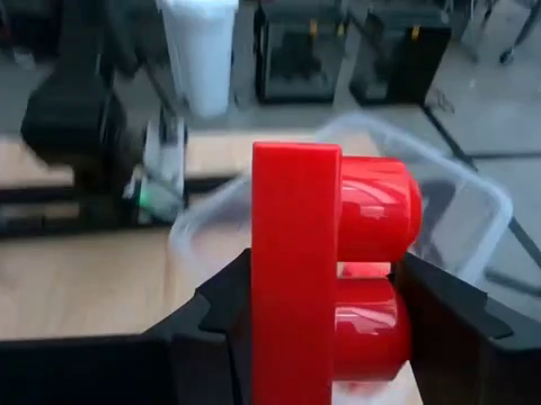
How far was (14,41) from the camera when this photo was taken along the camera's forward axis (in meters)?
2.128

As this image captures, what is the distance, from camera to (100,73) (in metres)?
0.348

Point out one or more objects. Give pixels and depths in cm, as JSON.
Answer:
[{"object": "red block", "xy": [325, 270], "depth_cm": 7.3}]

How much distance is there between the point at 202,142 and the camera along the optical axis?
22.27 inches

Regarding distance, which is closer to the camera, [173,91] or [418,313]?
[418,313]

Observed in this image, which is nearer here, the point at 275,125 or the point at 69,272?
the point at 69,272

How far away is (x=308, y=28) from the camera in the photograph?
191.5 centimetres

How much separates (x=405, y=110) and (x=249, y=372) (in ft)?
8.075

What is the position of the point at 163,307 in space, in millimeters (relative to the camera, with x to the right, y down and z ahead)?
(-108, 108, 379)

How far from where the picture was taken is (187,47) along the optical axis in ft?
5.828

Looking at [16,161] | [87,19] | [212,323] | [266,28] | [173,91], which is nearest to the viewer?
[212,323]

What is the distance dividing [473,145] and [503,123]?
423mm

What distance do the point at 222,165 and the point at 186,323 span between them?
0.475 m

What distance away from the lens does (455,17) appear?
3.163 meters

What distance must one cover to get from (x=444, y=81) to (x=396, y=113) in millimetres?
716

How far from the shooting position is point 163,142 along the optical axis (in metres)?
0.518

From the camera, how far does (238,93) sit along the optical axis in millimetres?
2245

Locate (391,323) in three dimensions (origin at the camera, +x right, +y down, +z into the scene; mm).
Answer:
(29, 29, 83)
